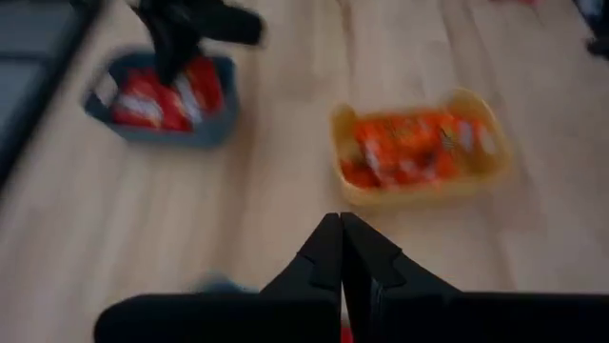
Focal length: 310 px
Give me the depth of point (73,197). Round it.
34 centimeters
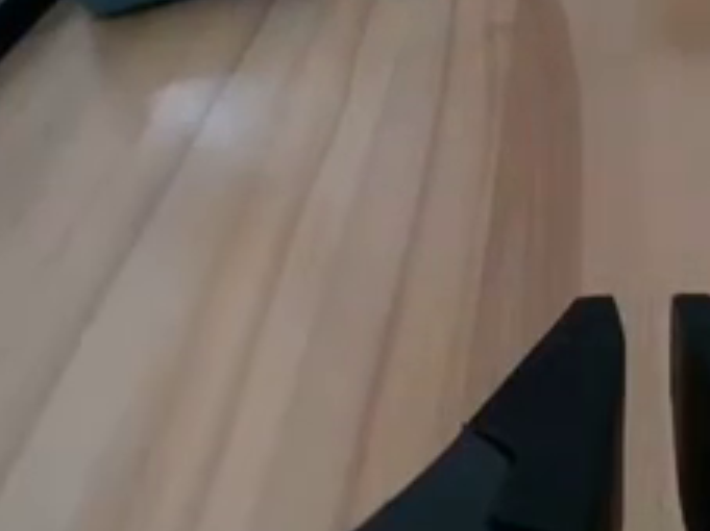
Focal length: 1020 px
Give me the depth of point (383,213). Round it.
31 centimeters
